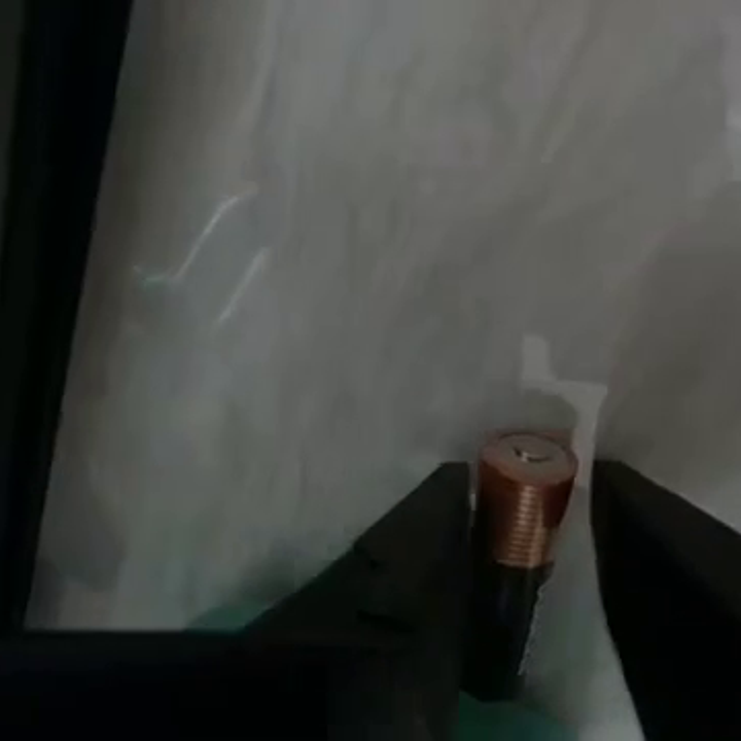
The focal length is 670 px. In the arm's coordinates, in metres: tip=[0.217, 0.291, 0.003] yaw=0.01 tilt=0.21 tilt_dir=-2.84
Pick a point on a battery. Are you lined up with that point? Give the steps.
Battery: at (519, 540)
Going straight down, the gripper lands at: (525, 492)
Gap right in the picture ≈ 0.001 m
Gap up in the picture ≈ 0.002 m
Picture right, in the arm's axes = (cos(yaw), sin(yaw)) = (cos(0.01), sin(0.01)) = (1.000, 0.010)
Picture up, in the arm's axes = (-sin(yaw), cos(yaw)) = (-0.010, 1.000)
Move = gap right * picture right + gap up * picture up = 0.001 * (1.000, 0.010) + 0.002 * (-0.010, 1.000) = (0.001, 0.002) m
Target = tip + move = (0.217, 0.291) + (0.001, 0.002) = (0.218, 0.293) m
Distance to move = sqrt(0.001^2 + 0.002^2) = 0.002 m
Lined up (within 0.02 m)? 0.002 < 0.02, so yes
